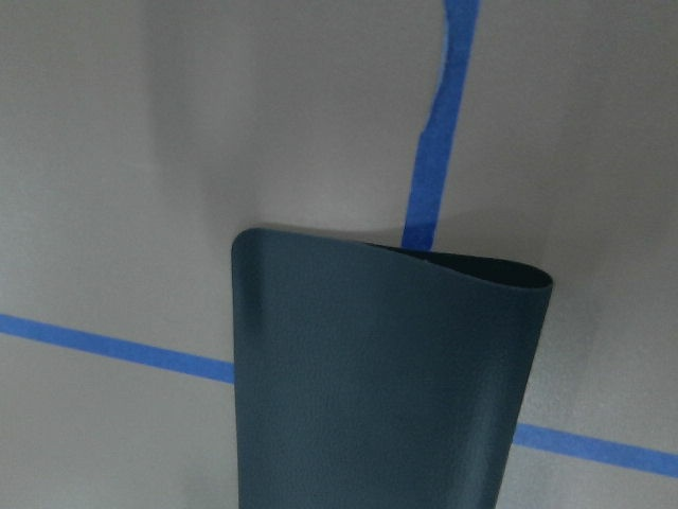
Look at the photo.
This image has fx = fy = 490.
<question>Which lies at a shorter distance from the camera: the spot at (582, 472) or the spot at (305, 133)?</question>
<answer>The spot at (305, 133)</answer>
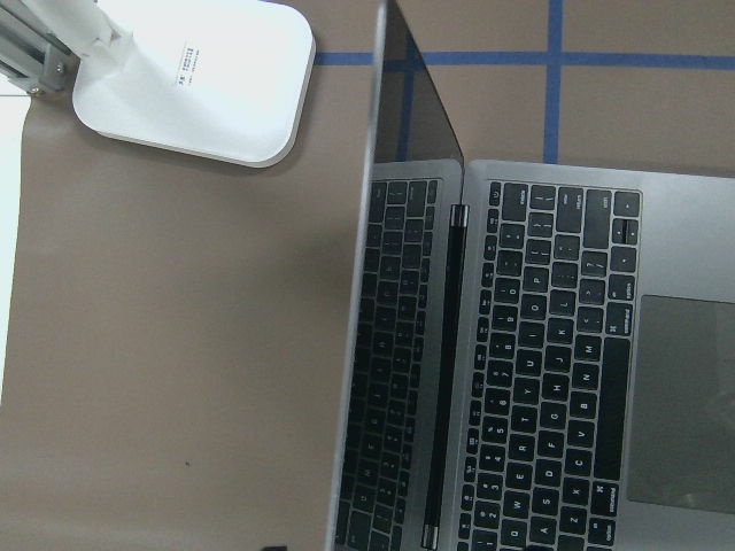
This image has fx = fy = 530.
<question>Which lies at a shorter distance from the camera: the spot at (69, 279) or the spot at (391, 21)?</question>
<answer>The spot at (391, 21)</answer>
